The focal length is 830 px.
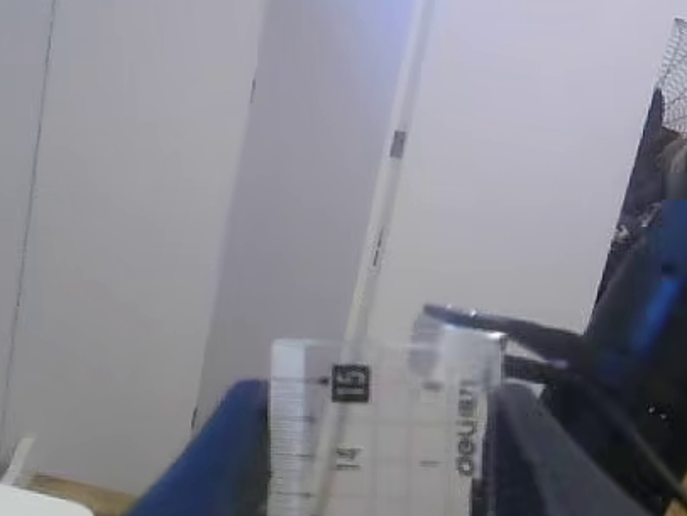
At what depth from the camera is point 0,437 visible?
1.80 metres

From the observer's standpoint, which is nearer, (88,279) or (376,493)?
(376,493)

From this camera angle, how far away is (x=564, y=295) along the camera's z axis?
56.49 inches

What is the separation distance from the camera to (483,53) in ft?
4.34

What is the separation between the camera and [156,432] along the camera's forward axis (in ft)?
5.84

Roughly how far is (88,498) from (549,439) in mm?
1856

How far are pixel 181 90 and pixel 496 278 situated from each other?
0.69 meters

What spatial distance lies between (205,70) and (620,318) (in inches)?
53.36

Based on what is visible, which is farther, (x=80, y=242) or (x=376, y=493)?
(x=80, y=242)

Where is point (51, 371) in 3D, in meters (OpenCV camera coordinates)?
(-0.600, 0.232, 1.751)

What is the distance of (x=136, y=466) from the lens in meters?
1.81

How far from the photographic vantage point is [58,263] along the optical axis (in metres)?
1.69

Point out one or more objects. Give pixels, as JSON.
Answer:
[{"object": "clear ruler", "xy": [381, 476]}]

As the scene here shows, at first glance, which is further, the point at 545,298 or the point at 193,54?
the point at 193,54

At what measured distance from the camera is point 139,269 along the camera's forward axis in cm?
168.3

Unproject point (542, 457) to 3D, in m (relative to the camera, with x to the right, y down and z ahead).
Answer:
(0.022, 0.022, 0.092)

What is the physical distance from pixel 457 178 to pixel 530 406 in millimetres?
1285

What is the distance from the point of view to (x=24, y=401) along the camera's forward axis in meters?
1.77
